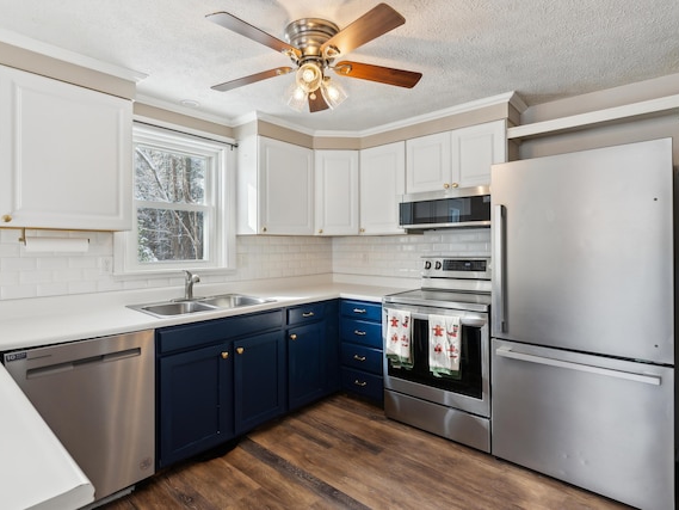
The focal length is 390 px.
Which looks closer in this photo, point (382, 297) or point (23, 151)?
point (23, 151)

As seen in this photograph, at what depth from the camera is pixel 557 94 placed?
276 centimetres

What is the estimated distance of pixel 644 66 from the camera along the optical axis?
234 cm

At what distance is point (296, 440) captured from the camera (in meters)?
2.57

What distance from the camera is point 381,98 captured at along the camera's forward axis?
9.08 ft

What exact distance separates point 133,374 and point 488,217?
2.34 metres

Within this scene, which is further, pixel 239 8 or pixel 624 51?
pixel 624 51

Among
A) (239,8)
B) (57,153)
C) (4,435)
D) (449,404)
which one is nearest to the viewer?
(4,435)

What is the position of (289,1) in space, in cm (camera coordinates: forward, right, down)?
(166, -22, -108)

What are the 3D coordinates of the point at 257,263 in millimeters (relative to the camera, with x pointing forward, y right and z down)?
(3433, -732, 74)

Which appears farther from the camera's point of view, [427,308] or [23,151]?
[427,308]

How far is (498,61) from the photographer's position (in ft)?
7.35

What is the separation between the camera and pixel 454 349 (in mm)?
2492

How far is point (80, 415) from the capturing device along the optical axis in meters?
1.80

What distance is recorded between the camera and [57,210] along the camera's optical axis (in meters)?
2.03

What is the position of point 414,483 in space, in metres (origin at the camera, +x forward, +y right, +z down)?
(2.14, 0.41, 1.24)

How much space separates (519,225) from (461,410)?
1.22 metres

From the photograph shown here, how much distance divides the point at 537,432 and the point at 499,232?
45.3 inches

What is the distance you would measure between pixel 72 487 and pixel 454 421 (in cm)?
237

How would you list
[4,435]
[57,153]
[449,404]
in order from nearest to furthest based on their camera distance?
1. [4,435]
2. [57,153]
3. [449,404]

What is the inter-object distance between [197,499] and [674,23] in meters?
3.29

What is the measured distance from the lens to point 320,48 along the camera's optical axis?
5.65 ft

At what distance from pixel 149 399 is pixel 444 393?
5.87ft
